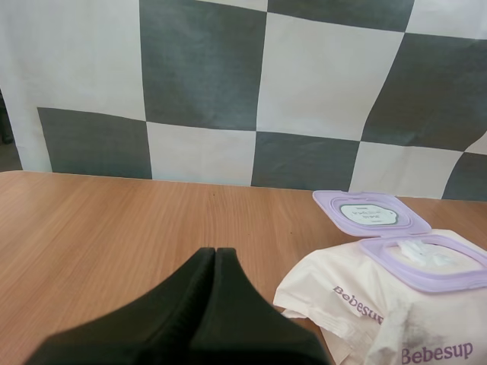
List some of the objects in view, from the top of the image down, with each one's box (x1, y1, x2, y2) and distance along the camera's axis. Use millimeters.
- checkered cloth: [0, 0, 487, 200]; 381 mm
- white wet wipes pack: [274, 237, 487, 365]; 196 mm

